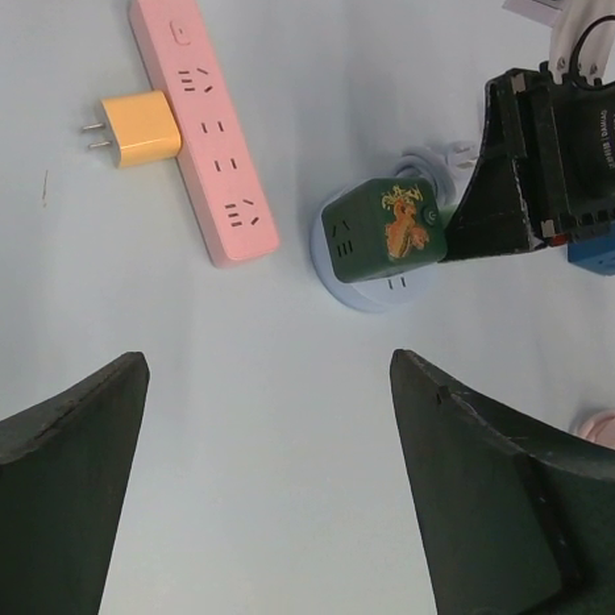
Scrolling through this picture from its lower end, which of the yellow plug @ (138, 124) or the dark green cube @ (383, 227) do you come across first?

the dark green cube

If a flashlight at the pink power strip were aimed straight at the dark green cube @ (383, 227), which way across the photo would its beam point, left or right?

right

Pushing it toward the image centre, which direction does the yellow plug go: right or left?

right

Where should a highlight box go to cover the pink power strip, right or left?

left

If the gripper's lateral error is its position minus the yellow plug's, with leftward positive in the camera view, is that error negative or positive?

negative

